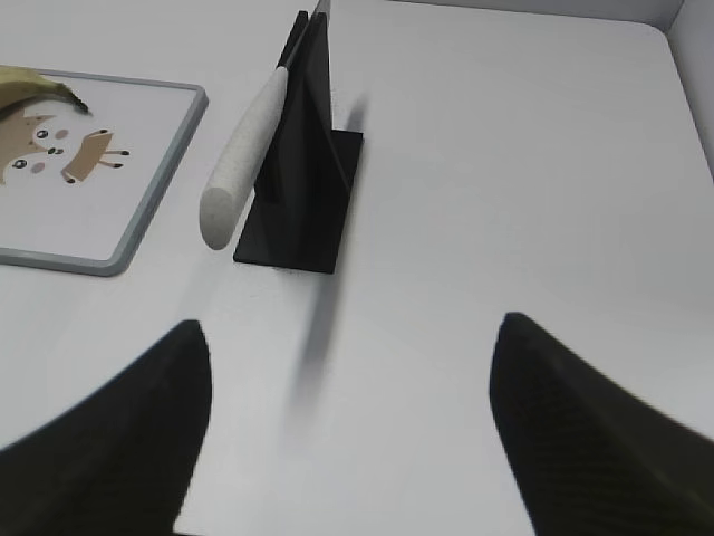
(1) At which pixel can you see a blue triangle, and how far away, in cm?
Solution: not in view
